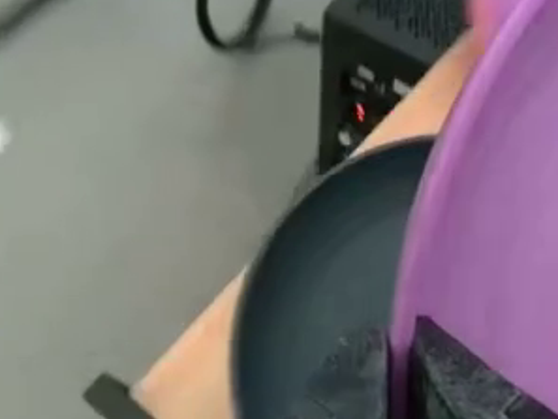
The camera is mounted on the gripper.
Q1. In three-dimensional space, how far apart are pixel column 156, row 79 and the dark plate seen at column 316, row 297? Round it.
A1. ~1.4 metres

Q2. How far from the camera would you say pixel column 0, row 393 is? Round it.
A2. ~1.3 metres

Q3. i need the depth for pixel column 126, row 109
Round it.
A3. ~1.5 metres

Q4. How much larger is the depth of pixel column 247, row 196 than that of pixel column 425, row 217? Round it.
A4. ~1.3 metres

